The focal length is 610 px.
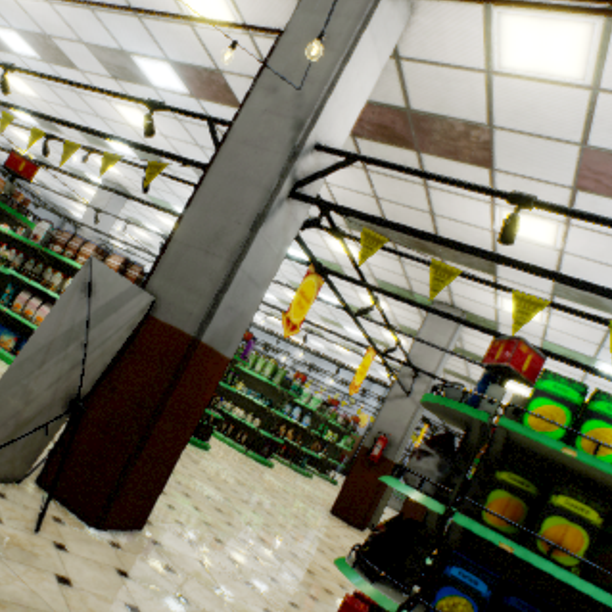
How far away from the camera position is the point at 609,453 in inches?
146

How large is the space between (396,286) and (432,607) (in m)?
11.0

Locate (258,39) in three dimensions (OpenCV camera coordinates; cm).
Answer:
(-59, -306, 703)

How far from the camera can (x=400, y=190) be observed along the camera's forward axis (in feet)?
30.5

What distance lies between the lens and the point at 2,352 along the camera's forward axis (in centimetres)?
913

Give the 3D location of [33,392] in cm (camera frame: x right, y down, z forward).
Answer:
(-181, 57, 382)

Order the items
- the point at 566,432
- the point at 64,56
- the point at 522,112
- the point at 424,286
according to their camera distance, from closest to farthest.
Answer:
the point at 566,432 → the point at 522,112 → the point at 64,56 → the point at 424,286

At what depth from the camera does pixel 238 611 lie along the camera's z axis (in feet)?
14.2

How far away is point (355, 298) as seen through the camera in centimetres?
1706

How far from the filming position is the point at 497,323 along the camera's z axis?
1334 centimetres

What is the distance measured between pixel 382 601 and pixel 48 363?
245cm

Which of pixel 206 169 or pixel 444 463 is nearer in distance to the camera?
pixel 444 463

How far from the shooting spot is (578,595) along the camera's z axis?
3.85 metres

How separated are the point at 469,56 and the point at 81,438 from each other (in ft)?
15.6

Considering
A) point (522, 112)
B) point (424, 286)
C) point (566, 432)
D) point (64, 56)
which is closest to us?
point (566, 432)

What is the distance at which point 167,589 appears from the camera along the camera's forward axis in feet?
12.9

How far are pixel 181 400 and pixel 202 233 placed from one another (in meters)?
1.30

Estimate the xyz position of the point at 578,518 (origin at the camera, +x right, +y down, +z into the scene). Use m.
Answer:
(1.35, 1.10, 3.48)

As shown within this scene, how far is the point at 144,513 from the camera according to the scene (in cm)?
472

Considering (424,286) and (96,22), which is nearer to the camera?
(96,22)

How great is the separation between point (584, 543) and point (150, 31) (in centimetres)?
744

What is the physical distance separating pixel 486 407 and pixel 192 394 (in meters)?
2.07

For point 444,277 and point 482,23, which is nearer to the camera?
point 444,277
